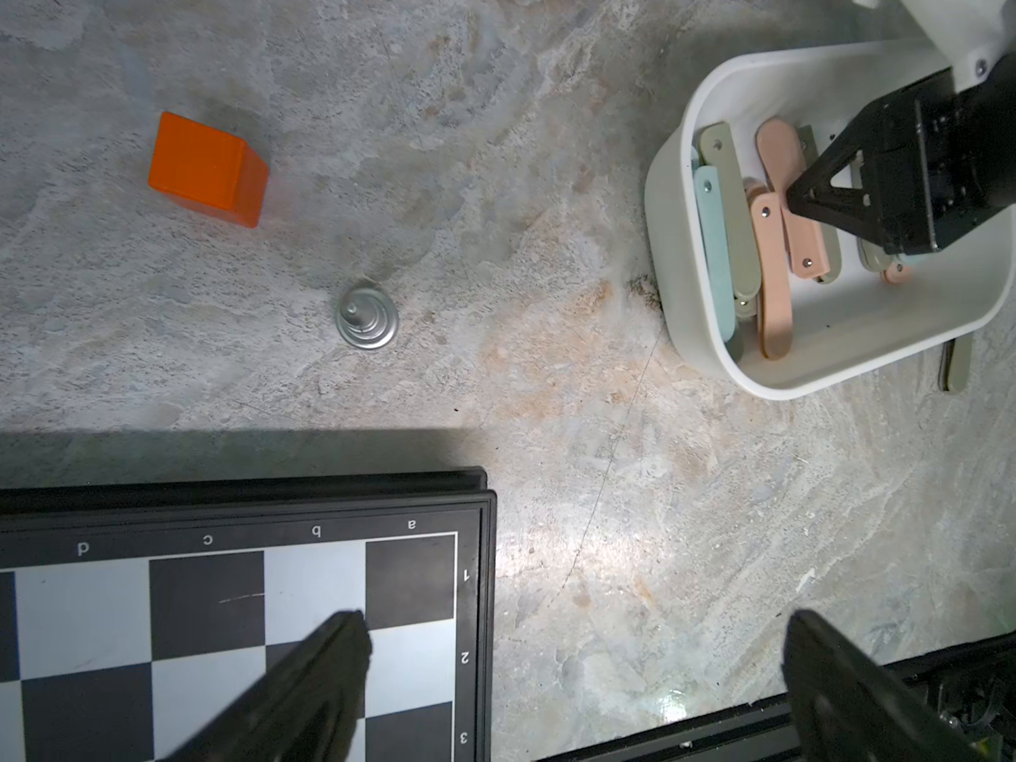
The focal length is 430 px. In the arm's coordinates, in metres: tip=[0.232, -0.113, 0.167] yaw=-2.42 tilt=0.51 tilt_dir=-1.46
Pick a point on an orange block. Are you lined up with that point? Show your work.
Orange block: pixel (207, 170)
Spot straight below the gripper: (487, 467)
Offset right in the picture ≈ -0.112 m
Offset up in the picture ≈ 0.130 m
Picture right, in the arm's axes = (cos(yaw), sin(yaw)) = (cos(-2.42), sin(-2.42)) = (-0.751, -0.661)
Picture up, in the arm's axes = (-sin(yaw), cos(yaw)) = (0.661, -0.751)
Move = offset right · picture right + offset up · picture up = -0.112 · (-0.751, -0.661) + 0.130 · (0.661, -0.751) = (0.170, -0.024) m
Goal = tip + move = (0.232, -0.113) + (0.170, -0.024) = (0.402, -0.137) m
Length of the move = √(0.170² + (-0.024)²) = 0.172 m
Lined up (within 0.02 m)? 0.172 ≥ 0.02, so no
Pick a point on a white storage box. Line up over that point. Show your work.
White storage box: pixel (864, 324)
Spot straight below the gripper: (487, 467)
Offset right in the picture ≈ 0.273 m
Offset up in the picture ≈ 0.080 m
Picture right, in the arm's axes = (cos(yaw), sin(yaw)) = (cos(-2.42), sin(-2.42)) = (-0.751, -0.661)
Picture up, in the arm's axes = (-sin(yaw), cos(yaw)) = (0.661, -0.751)
Move = offset right · picture right + offset up · picture up = 0.273 · (-0.751, -0.661) + 0.080 · (0.661, -0.751) = (-0.152, -0.241) m
Goal = tip + move = (0.232, -0.113) + (-0.152, -0.241) = (0.080, -0.354) m
Length of the move = √((-0.152)² + (-0.241)²) = 0.285 m
Lined up already (within 0.02 m)? 0.285 ≥ 0.02, so no
